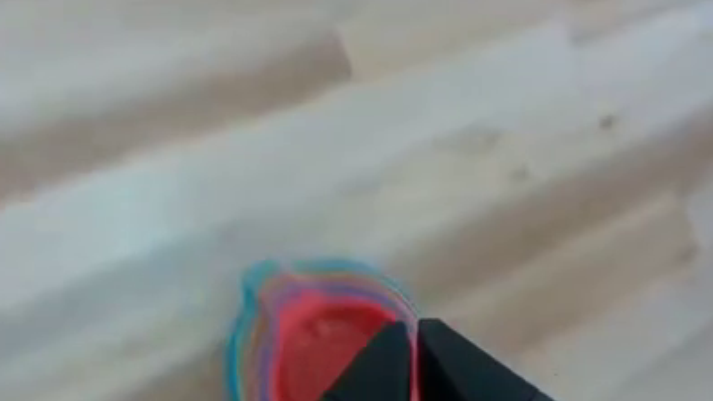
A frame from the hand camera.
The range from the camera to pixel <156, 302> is 27 cm.
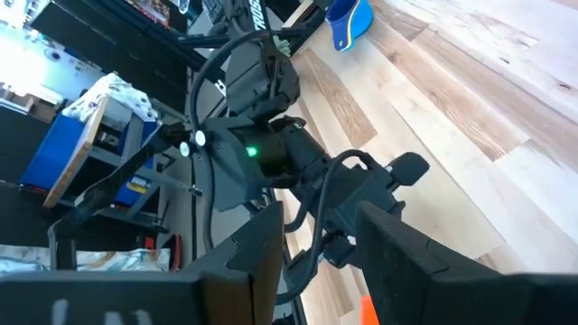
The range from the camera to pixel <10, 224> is 236 cm.
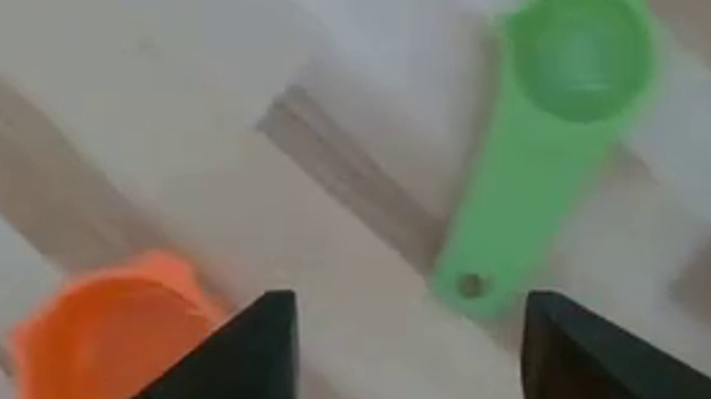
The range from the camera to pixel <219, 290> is 31 cm.
